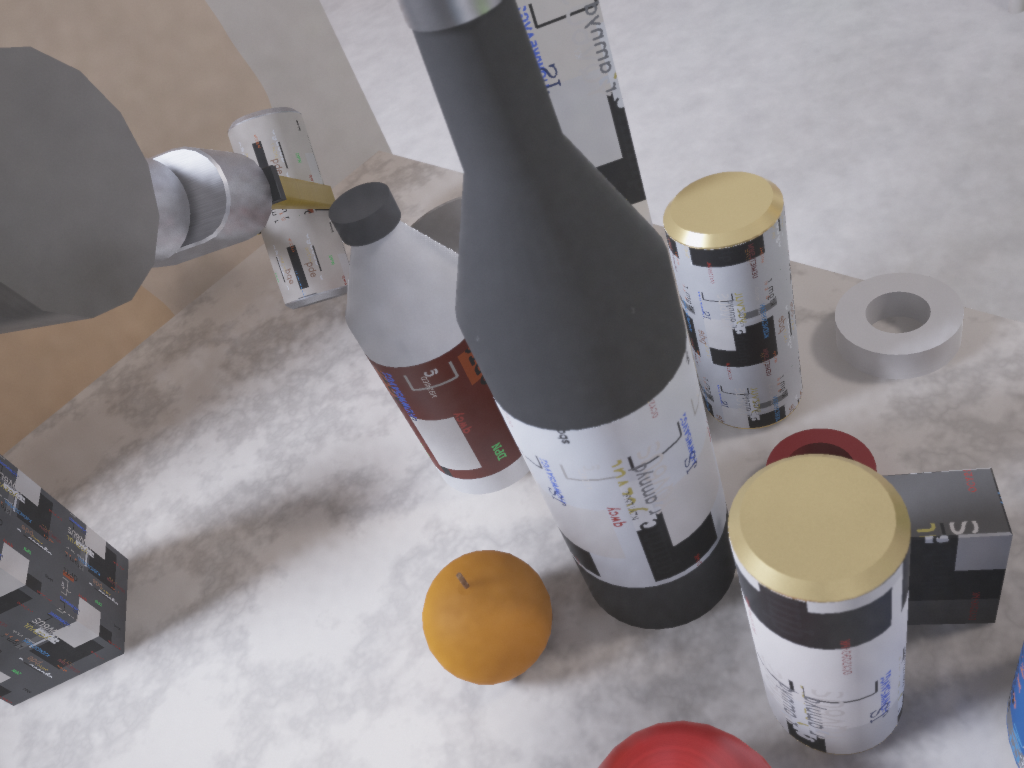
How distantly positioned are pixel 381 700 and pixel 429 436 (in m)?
0.134

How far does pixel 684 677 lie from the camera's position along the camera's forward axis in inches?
14.54

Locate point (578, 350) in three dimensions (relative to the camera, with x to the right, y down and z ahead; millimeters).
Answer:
(21, -10, 258)

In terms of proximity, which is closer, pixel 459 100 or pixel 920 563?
pixel 459 100

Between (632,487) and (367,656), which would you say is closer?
(632,487)

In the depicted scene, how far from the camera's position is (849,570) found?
0.784 feet

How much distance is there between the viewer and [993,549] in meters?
0.305

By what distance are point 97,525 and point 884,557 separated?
50.8cm

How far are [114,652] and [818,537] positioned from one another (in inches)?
16.00

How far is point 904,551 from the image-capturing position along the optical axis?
0.241 metres

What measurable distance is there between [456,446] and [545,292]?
0.207 metres

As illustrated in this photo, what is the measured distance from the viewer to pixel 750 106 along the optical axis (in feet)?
5.753

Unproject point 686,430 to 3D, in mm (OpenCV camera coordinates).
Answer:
(65, 17, 307)

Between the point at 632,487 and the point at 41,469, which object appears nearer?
the point at 632,487

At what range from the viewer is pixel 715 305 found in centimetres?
38.3

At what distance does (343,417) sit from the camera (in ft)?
1.831

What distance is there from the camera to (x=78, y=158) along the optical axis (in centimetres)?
32.1
